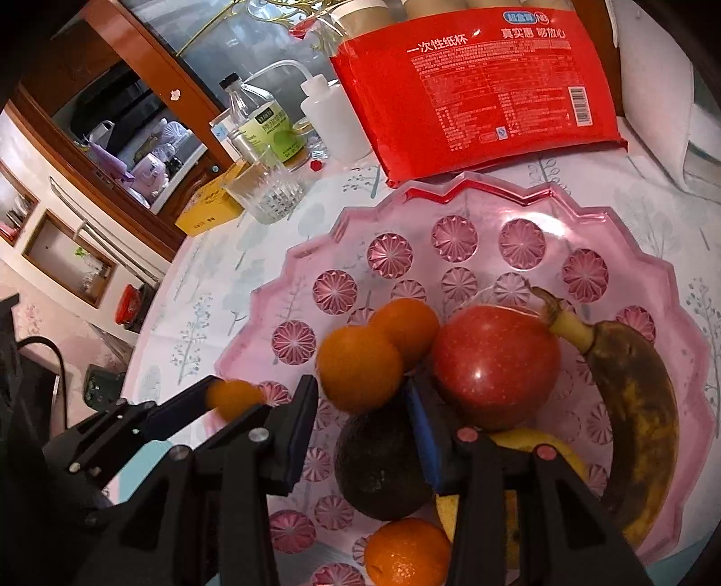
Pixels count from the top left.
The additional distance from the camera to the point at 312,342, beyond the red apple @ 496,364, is 8 cm.
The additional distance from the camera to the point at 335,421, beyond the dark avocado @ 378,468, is 6 cm.
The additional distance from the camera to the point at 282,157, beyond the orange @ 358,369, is 25 cm.
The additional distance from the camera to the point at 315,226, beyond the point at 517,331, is 20 cm.
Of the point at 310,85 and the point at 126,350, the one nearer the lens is the point at 310,85.
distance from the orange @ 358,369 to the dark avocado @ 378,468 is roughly 5 cm
